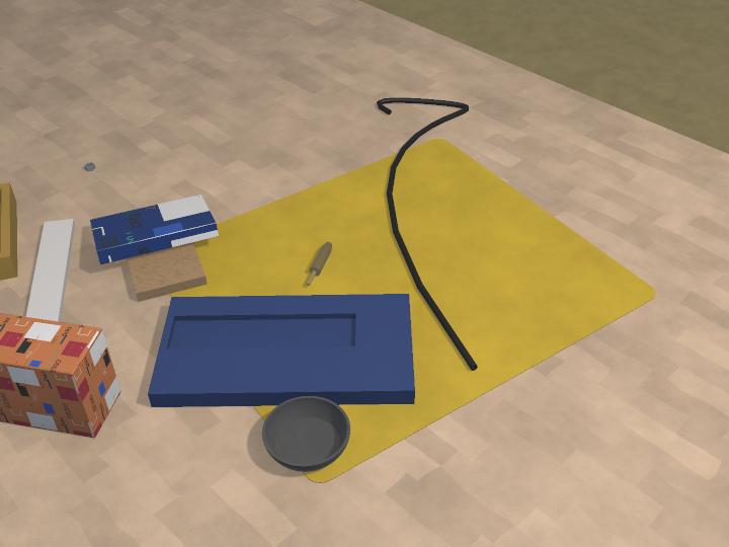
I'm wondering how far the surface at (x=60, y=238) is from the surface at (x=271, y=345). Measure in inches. 10
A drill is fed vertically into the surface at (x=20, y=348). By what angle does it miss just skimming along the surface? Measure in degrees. 90
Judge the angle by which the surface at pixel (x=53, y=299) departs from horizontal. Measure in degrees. 0
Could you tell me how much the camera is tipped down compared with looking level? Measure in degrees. 41
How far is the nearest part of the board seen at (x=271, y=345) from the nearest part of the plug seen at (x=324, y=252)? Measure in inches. 1
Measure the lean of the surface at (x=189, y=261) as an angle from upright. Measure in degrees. 90
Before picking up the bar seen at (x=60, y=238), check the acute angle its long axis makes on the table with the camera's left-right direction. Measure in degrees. 81
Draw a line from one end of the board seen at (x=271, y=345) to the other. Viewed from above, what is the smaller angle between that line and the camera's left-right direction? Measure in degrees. 0
